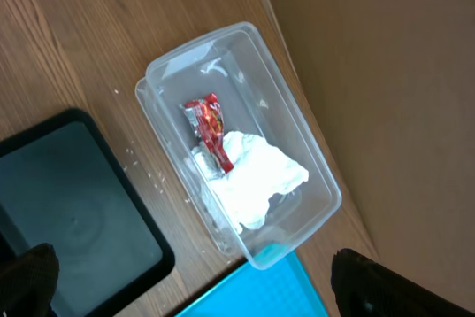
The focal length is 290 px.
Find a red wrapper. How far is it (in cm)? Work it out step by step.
Position in the image: (202, 109)
Opposite edges: (198, 99), (227, 172)
Apparent size = sqrt((227 - 198)^2 + (172 - 99)^2) = 79 px
Real size: about 12.8 cm
Depth = focal length * real size / apparent size = 290 * 12.8 / 79 = 47.0 cm
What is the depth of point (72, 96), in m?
0.43
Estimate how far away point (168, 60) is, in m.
0.38
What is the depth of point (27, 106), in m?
0.40
